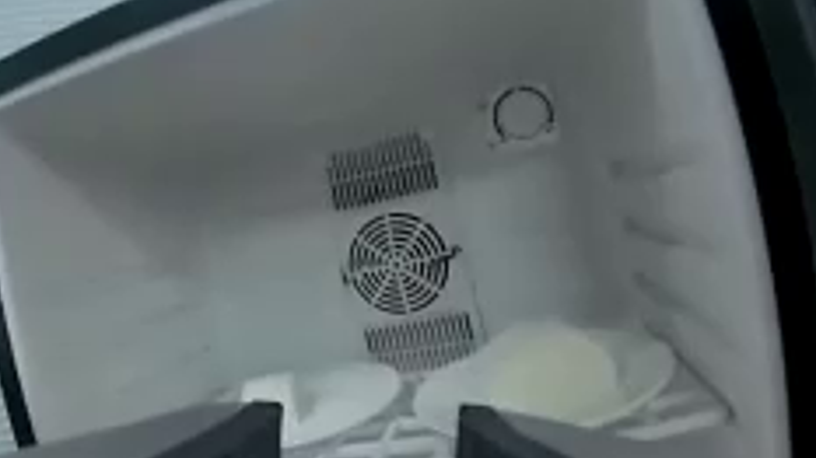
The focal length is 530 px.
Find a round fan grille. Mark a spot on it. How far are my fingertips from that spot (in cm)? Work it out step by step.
Where the fingertips would meet: at (344, 406), depth ~ 10.7 cm
Round fan grille: at (397, 260), depth ~ 42.0 cm
Forward = object depth - fingertip depth = 42.0 - 10.7 = 31.3 cm
Right of the fingertips ~ 2.3 cm
Down from the fingertips ~ 3.0 cm
Distance = sqrt(forward**2 + right**2 + down**2) = sqrt(31.3**2 + 2.3**2 + 3.0**2) = 31.5 cm
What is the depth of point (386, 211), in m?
0.429
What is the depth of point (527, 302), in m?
0.399
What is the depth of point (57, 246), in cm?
30.8
